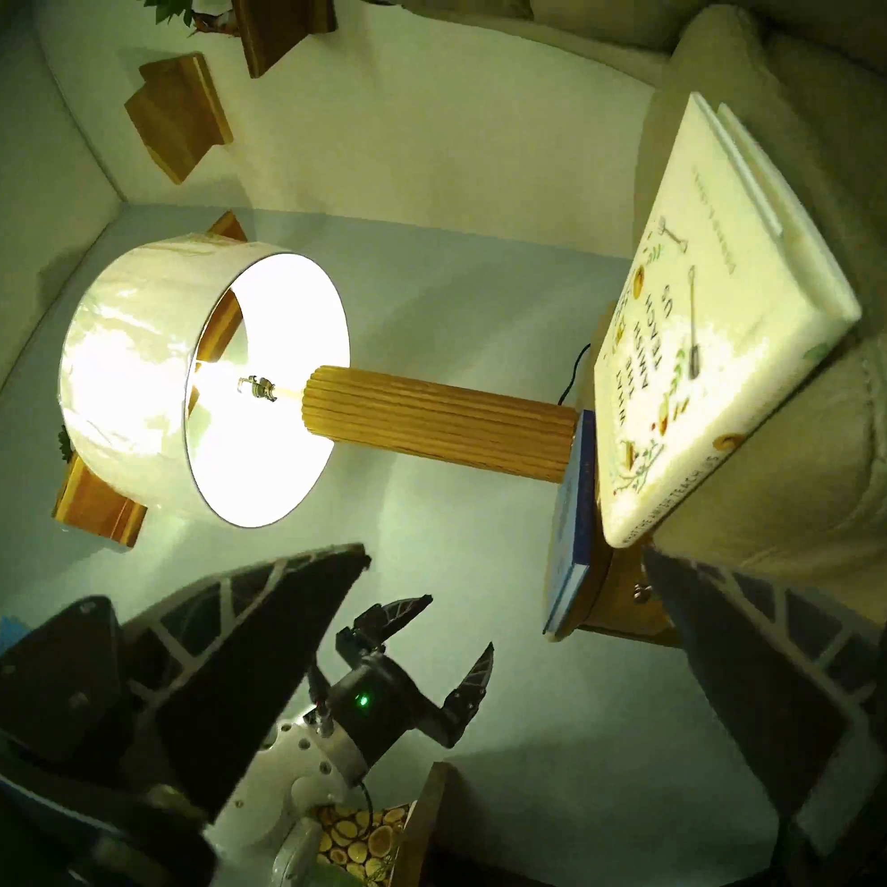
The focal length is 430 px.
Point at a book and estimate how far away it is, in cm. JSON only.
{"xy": [570, 549], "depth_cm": 38.5}
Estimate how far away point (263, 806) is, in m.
0.23
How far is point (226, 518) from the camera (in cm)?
60.9
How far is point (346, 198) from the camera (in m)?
1.33
